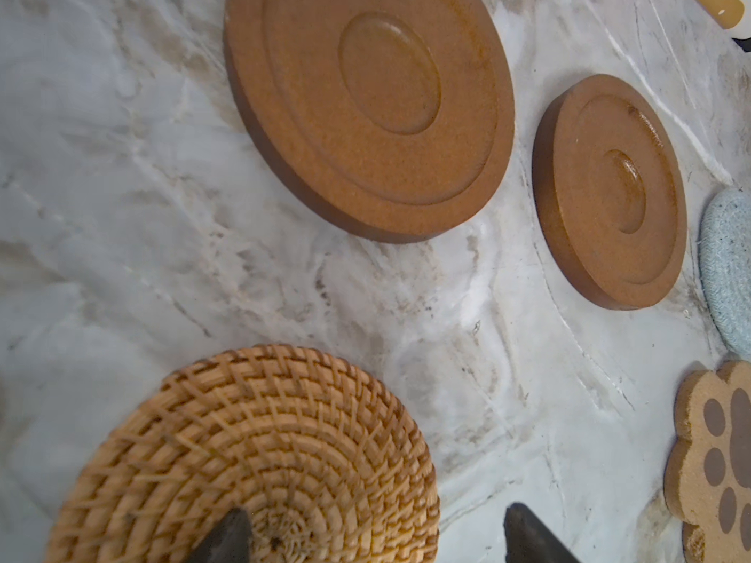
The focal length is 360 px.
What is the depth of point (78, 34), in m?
0.09
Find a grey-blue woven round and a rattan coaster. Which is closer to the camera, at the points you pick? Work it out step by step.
Grey-blue woven round: pixel (740, 262), depth ≈ 23.6 cm
Rattan coaster: pixel (273, 431), depth ≈ 10.1 cm
Depths: 10.1 < 23.6
Closer to the camera: rattan coaster
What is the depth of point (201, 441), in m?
0.09
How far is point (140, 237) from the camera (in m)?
0.10
